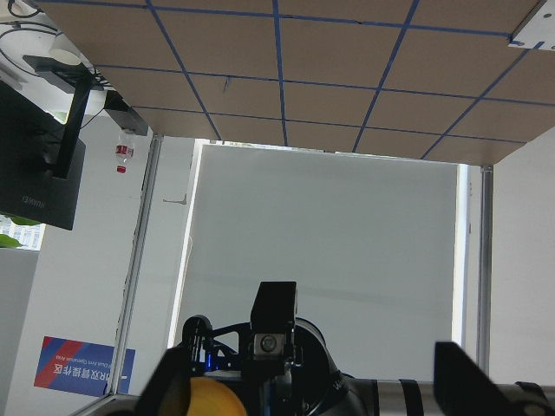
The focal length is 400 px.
Next: the spot at pixel (269,305) or the spot at pixel (457,235), which is closer to the camera?
the spot at pixel (269,305)

whats closer to the camera the spot at pixel (360,293) or the spot at pixel (74,91)
the spot at pixel (74,91)

Could you estimate how far the spot at pixel (538,110) is from the camera?
about 3.2 ft

Can you tell how far the spot at pixel (374,232) is from the camera?
about 8.2 ft

depth of the spot at pixel (420,285)
about 8.0 ft

